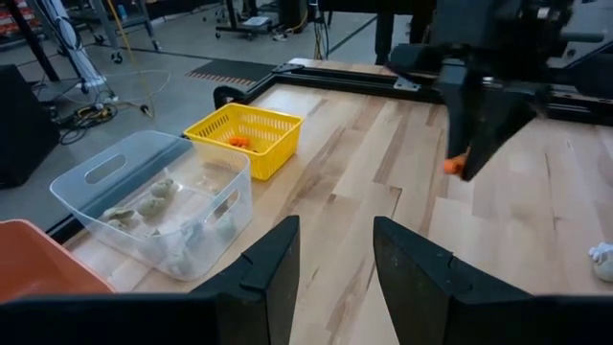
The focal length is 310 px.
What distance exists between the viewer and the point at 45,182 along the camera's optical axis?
6.425 feet

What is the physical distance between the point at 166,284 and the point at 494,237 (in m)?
0.366

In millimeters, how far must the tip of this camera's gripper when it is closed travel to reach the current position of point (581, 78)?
193

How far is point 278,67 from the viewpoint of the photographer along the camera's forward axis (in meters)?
0.770

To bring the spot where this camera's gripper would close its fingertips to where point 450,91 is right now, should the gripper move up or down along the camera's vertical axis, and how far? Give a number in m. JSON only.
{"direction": "up", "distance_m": 0.087}

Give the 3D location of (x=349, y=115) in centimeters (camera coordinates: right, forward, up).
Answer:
(7.6, 59.7, 11.5)

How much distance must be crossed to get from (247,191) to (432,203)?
0.766 ft

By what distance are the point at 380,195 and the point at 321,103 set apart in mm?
296

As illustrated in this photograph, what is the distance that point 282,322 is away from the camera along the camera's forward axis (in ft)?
0.240

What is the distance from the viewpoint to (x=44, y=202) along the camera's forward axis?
1.804 metres

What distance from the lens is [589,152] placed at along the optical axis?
462 millimetres

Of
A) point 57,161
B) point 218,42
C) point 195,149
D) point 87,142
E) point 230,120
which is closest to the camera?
point 195,149

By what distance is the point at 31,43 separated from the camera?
112.21 inches

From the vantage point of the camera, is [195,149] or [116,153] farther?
[195,149]

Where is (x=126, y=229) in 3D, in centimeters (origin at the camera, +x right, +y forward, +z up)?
(-22.5, 38.0, -6.7)

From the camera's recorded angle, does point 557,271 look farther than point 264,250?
Yes

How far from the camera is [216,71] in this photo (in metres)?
3.367

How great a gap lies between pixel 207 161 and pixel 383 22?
8.234 feet

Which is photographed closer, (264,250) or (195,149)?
(264,250)

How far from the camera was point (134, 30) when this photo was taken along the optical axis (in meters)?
4.695

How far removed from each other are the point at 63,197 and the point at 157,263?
5.42 inches

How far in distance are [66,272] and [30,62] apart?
13.991 feet

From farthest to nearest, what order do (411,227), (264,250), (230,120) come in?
1. (230,120)
2. (411,227)
3. (264,250)

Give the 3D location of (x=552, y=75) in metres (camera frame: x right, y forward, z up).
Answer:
(0.167, 0.211, 0.069)

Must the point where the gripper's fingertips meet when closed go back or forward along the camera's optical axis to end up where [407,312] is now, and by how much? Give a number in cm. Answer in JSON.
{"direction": "back", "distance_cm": 3.2}

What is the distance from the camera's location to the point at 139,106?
277.3 centimetres

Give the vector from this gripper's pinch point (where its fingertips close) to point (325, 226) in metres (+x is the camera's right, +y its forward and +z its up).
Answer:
(0.009, 0.269, -0.043)
